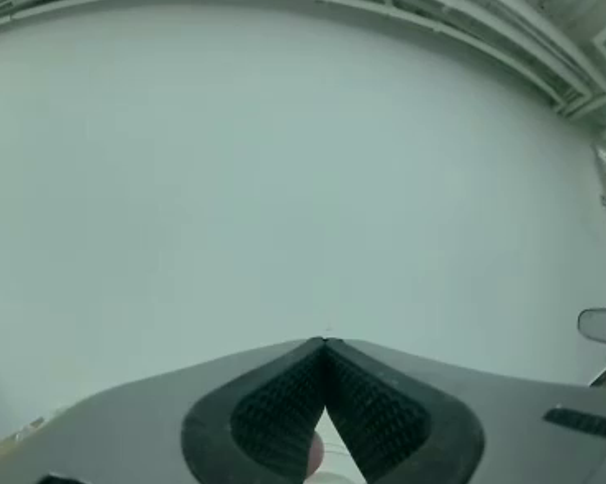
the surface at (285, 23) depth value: 95.3 cm
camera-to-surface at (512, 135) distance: 111.8 cm
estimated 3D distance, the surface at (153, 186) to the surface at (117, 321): 43.1 cm
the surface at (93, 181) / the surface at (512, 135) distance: 205.1 cm
